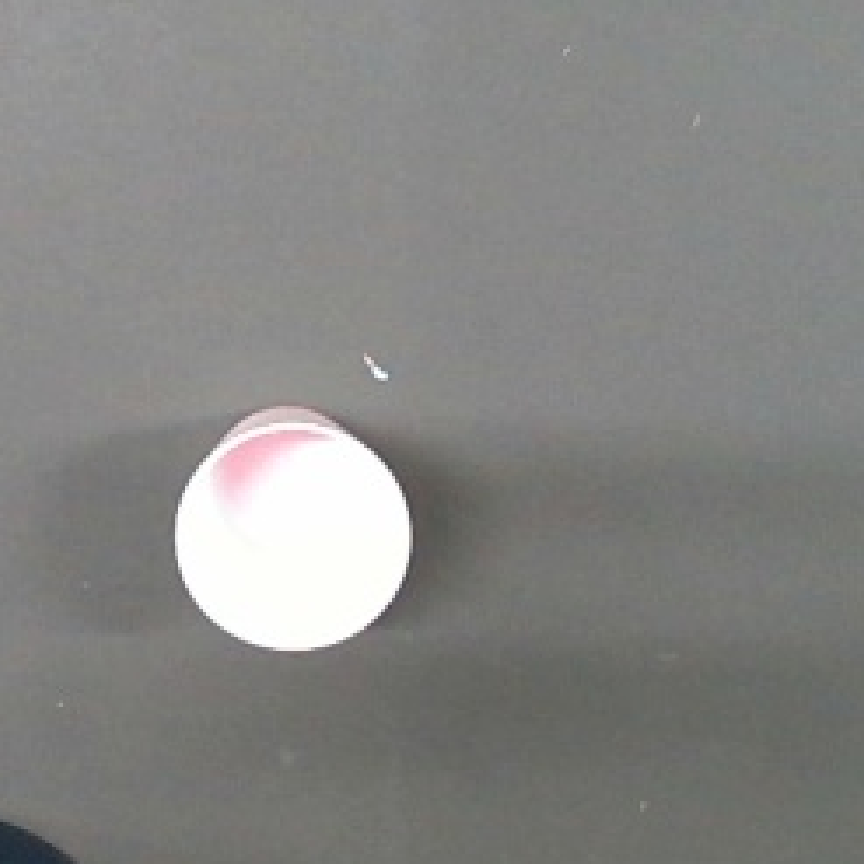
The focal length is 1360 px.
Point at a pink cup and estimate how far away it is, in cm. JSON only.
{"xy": [295, 533], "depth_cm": 47.8}
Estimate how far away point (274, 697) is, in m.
0.538
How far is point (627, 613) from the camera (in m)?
0.531
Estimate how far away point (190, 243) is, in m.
0.490
